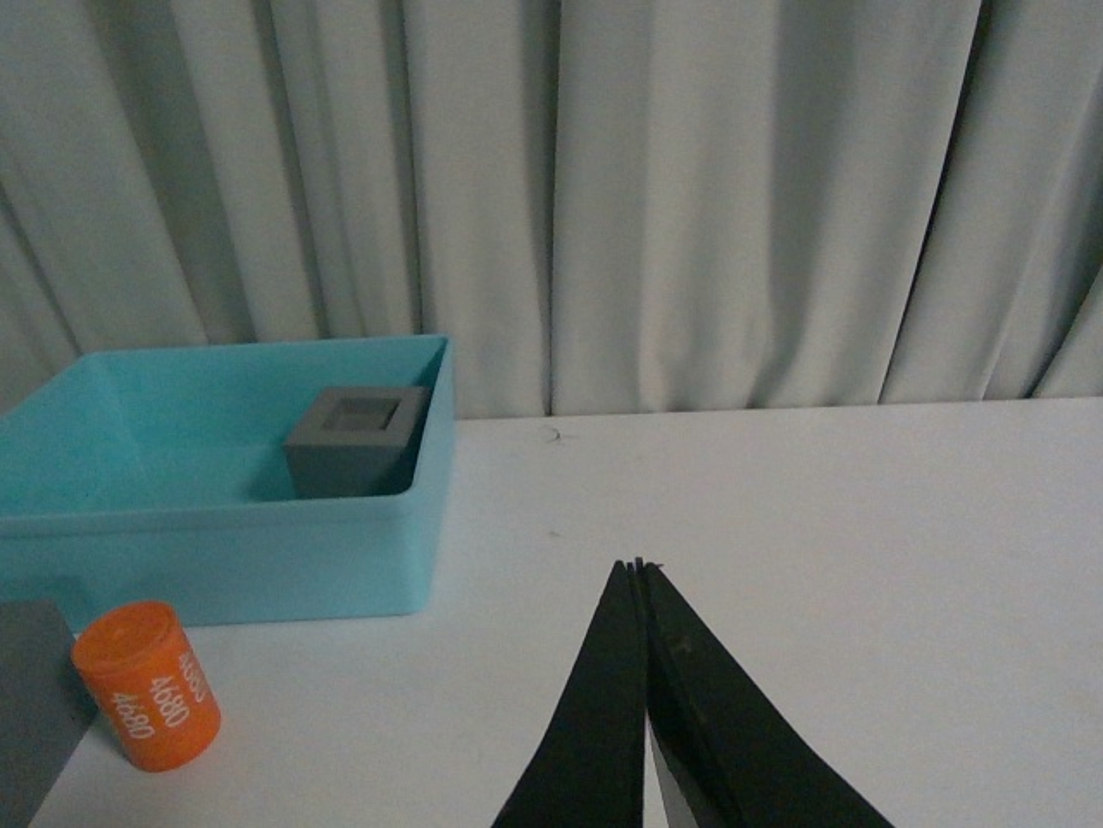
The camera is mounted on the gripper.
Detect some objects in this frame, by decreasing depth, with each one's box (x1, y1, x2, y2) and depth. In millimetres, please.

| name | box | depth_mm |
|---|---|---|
| gray curtain | [0, 0, 1103, 416] | 550 |
| gray square block | [283, 386, 431, 499] | 482 |
| dark gray block | [0, 600, 97, 828] | 356 |
| orange cylinder | [72, 600, 221, 771] | 327 |

